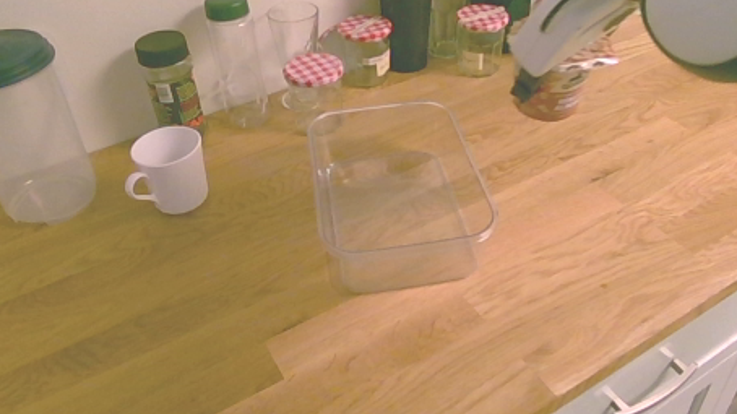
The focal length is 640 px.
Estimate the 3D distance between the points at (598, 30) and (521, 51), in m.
0.071
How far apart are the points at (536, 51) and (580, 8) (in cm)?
5.0
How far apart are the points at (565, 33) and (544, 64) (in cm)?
3.6
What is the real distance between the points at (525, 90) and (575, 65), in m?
0.080
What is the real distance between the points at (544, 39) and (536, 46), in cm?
1.1
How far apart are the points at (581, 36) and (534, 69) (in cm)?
4.6
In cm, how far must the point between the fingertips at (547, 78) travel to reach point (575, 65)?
3.6
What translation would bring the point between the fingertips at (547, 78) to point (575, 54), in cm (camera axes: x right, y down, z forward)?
2.9, -2.6, 0.1
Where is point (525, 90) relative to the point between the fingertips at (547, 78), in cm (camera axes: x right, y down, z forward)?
-3.1, 1.5, -3.0
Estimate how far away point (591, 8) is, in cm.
49.1
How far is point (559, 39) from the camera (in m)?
0.503
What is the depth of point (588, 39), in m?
0.554
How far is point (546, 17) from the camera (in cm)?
50.3
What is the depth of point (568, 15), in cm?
49.1
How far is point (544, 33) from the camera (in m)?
0.510
